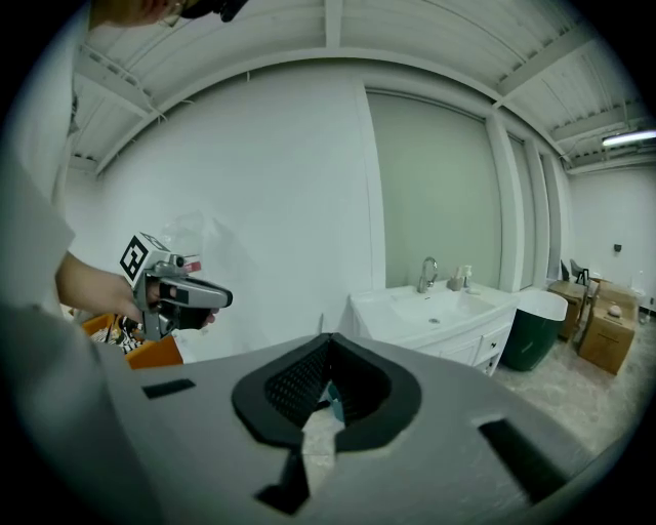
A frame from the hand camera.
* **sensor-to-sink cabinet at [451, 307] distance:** 93.2 cm
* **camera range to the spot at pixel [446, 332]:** 54.1 cm
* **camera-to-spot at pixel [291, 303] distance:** 105.2 cm
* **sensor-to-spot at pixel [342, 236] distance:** 100.1 cm
